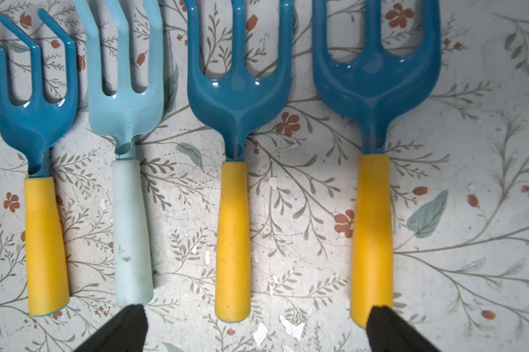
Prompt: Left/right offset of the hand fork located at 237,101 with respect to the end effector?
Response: Left 1.7 cm.

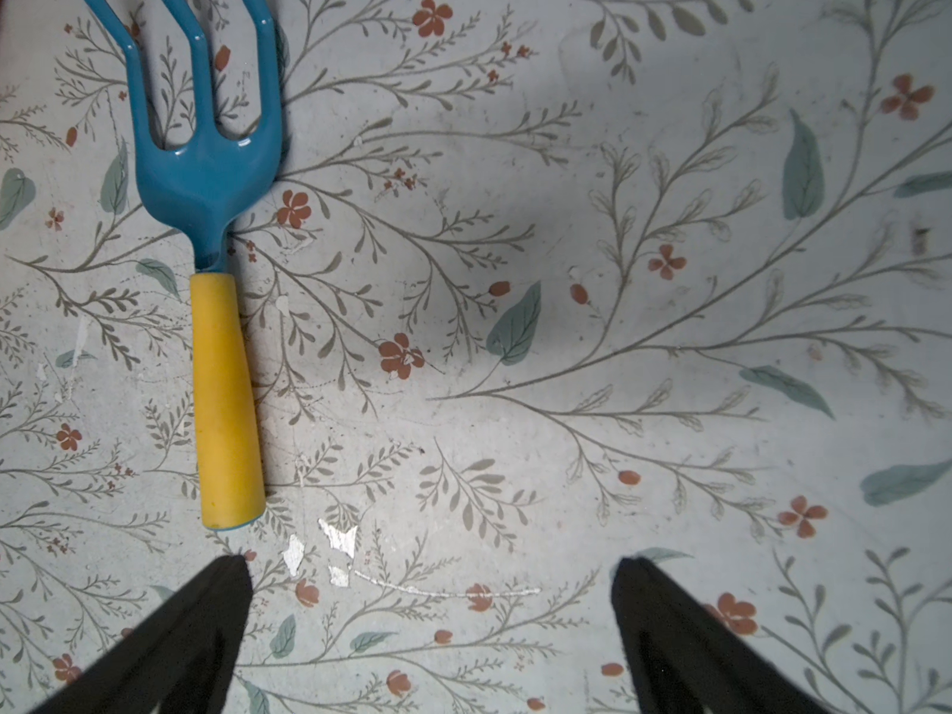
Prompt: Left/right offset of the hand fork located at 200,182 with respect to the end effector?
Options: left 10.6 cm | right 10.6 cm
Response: left 10.6 cm

